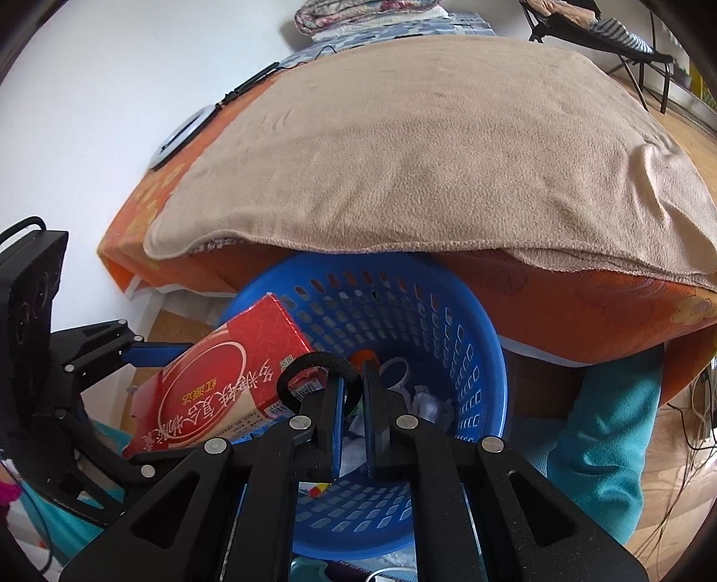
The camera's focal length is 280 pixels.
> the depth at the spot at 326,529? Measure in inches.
Looks like 6.0in.
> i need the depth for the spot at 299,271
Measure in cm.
Approximately 25.1cm.
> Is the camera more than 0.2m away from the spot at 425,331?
yes
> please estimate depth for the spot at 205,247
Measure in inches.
The camera is 8.7in from the spot at 205,247.
